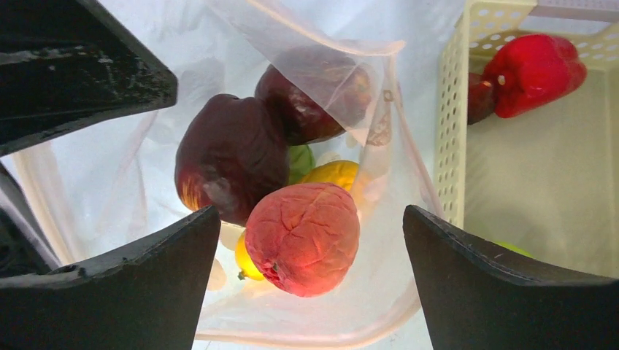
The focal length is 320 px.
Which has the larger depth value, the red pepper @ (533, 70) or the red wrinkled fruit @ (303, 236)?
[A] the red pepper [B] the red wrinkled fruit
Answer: [A] the red pepper
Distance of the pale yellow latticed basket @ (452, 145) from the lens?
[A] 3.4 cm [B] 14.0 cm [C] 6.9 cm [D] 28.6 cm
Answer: [D] 28.6 cm
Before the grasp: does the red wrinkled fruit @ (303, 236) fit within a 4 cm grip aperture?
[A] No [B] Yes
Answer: [A] No
